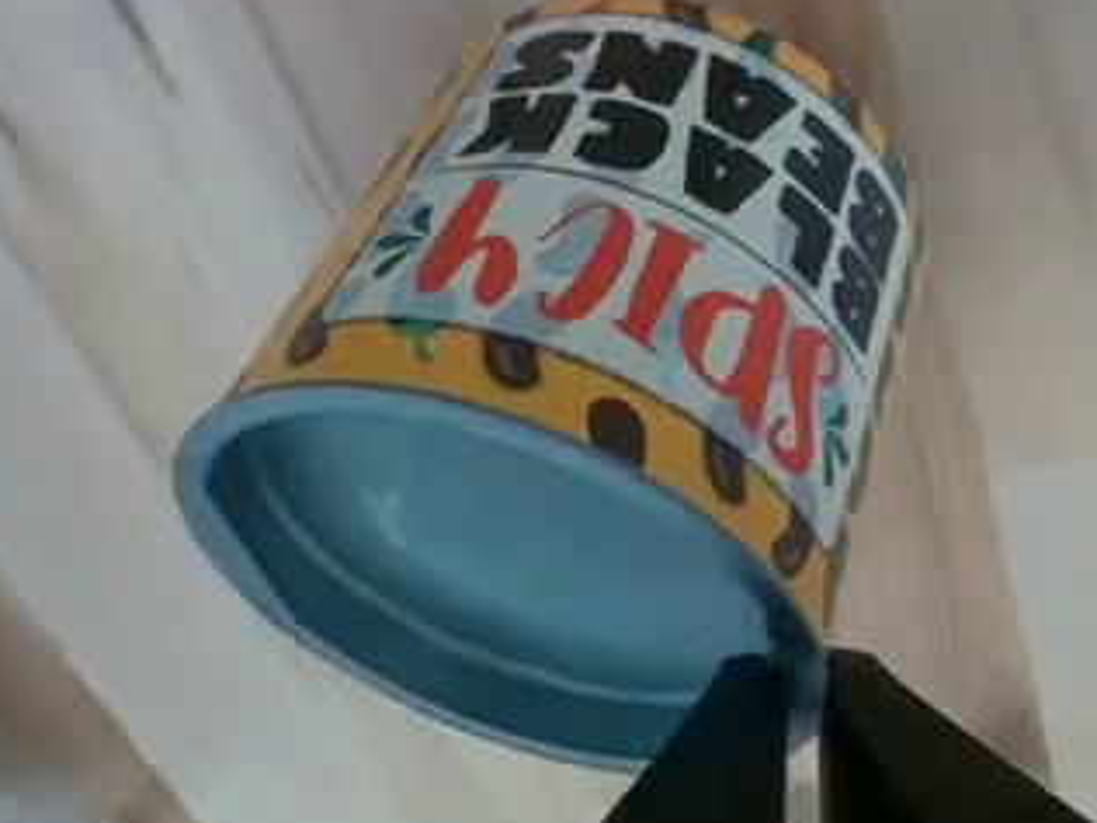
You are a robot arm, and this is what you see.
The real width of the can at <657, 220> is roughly 5.6 centimeters.
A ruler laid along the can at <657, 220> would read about 8.0 centimeters.
